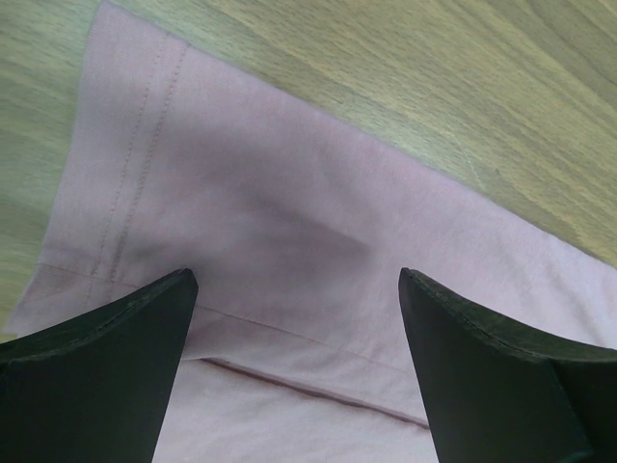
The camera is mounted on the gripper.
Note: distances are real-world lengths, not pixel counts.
The spot at (371,279) and the spot at (477,347) sit about 9.2 centimeters from each other.
In camera coordinates, the spot at (238,229) has a depth of 15.3 centimeters.
Between the spot at (578,242) and the spot at (392,192), the one closer to the camera is the spot at (392,192).
From the viewpoint of this photo, the spot at (165,97) is 13.3 centimeters away.
From the lens, the spot at (477,347) is about 8.3 centimeters away.
